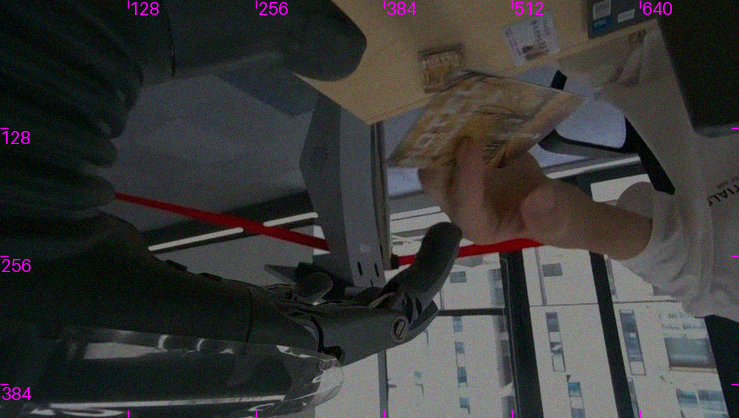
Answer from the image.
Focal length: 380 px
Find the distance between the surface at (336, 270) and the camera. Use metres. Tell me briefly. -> Roughly 1.24 metres from the viewpoint.
